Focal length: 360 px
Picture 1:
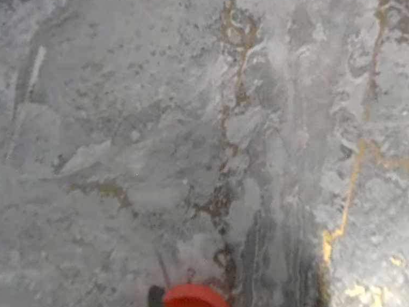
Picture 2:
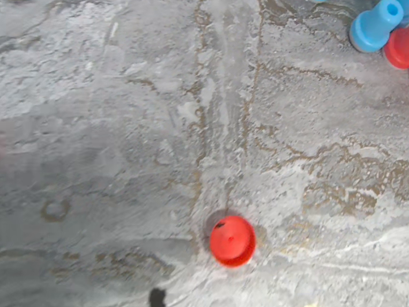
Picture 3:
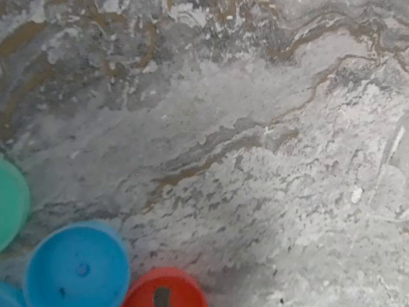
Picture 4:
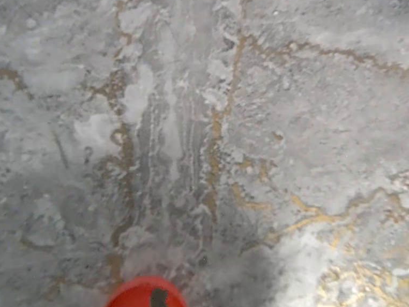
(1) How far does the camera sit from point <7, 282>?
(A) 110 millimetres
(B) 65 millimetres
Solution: (A)
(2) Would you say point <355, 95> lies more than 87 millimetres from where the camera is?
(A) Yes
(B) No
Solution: (A)
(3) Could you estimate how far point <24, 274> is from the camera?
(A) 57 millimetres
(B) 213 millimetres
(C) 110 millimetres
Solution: (C)
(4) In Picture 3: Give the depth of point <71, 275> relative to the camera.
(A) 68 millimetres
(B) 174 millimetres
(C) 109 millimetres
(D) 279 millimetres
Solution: (C)
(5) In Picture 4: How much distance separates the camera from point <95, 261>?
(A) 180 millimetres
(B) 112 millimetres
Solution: (B)
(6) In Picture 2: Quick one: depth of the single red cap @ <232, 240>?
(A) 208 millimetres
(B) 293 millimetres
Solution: (A)
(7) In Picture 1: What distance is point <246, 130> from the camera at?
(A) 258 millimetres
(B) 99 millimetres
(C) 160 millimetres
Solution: (B)
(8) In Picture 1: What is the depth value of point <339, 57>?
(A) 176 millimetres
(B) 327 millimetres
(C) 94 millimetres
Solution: (C)
